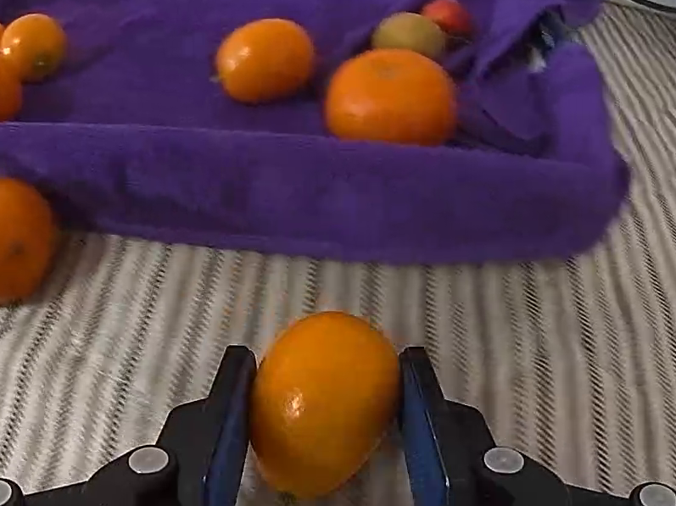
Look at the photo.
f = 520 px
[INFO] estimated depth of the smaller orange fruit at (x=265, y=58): 7.1 inches
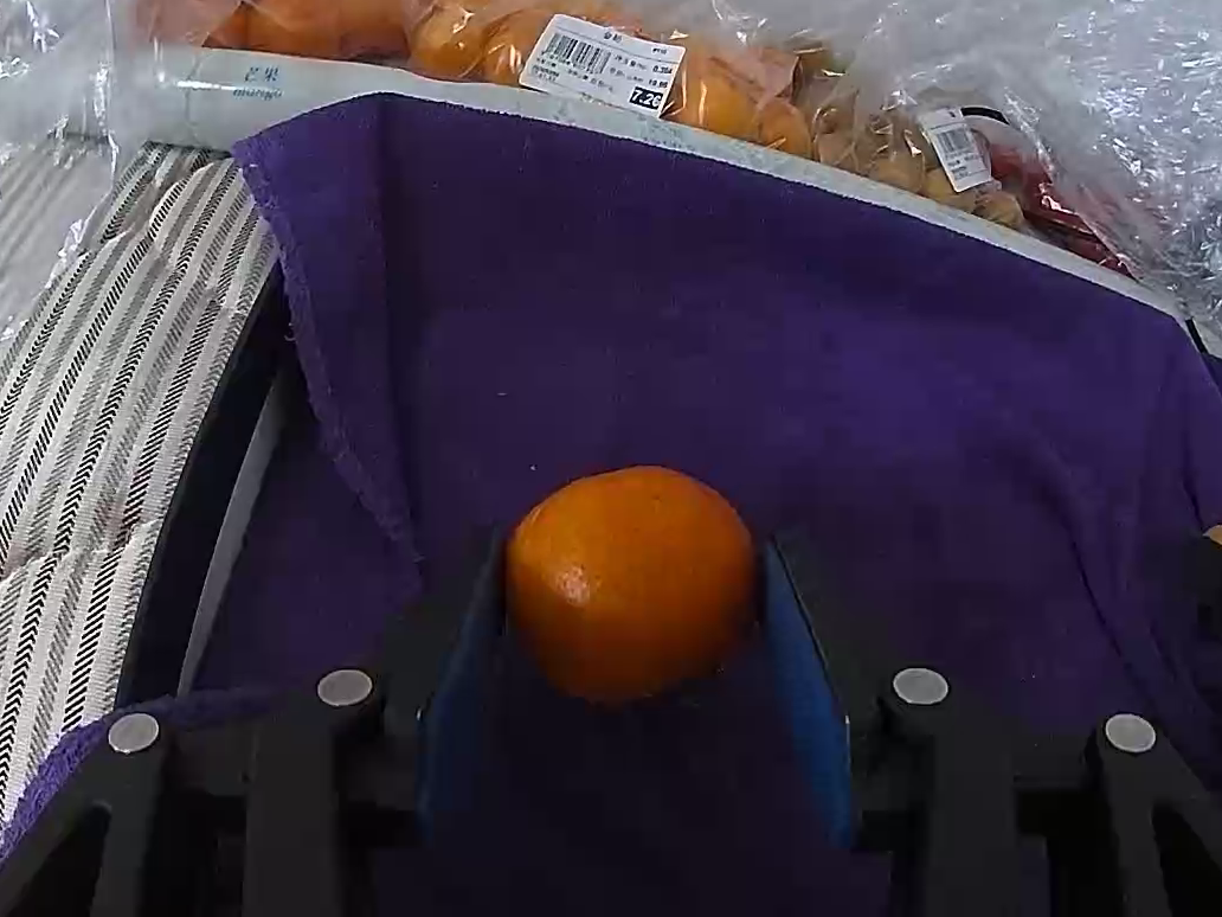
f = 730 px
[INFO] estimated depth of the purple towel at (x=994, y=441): 8.1 inches
